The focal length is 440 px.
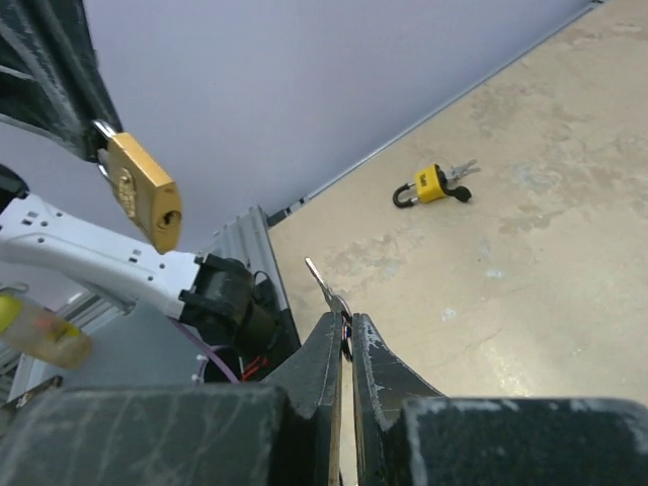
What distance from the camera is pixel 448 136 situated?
0.670 metres

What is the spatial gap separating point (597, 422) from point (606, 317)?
44.2 cm

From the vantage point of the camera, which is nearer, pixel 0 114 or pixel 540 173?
pixel 0 114

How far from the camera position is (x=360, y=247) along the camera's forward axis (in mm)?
622

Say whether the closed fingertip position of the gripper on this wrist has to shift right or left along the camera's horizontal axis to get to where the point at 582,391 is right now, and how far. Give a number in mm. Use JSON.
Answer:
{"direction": "right", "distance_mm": 220}

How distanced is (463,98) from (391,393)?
71.5 cm

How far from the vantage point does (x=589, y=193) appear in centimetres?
48.1

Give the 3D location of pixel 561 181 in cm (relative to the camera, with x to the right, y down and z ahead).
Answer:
(28.7, -7.4, 51.0)

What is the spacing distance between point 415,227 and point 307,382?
1.722ft

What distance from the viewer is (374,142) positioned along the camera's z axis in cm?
79.7

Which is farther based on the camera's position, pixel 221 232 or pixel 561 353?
pixel 221 232

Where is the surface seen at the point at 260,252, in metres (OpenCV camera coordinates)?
(-0.102, 0.016, 0.730)

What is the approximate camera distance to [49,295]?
37.89 inches

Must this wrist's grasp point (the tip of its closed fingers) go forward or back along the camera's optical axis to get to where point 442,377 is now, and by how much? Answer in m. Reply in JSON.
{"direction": "forward", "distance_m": 0.297}

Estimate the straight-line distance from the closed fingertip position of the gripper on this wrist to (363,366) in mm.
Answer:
54

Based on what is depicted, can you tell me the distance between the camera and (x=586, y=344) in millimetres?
389

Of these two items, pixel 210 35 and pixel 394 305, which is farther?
pixel 210 35

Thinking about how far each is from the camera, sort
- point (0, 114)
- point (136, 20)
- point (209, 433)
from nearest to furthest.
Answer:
point (209, 433) → point (0, 114) → point (136, 20)

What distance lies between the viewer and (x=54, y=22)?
177 millimetres

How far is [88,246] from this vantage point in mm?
473

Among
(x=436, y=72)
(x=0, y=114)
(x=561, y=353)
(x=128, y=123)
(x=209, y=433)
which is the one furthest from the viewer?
(x=436, y=72)

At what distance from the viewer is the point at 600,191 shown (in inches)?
18.67

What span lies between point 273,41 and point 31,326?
602 millimetres

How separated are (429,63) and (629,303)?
0.508 m

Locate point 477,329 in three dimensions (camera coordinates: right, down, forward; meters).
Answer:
(0.164, 0.092, 0.457)

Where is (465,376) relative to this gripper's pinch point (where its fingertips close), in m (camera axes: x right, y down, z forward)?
(0.134, 0.106, 0.285)

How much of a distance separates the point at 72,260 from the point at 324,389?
0.464 m
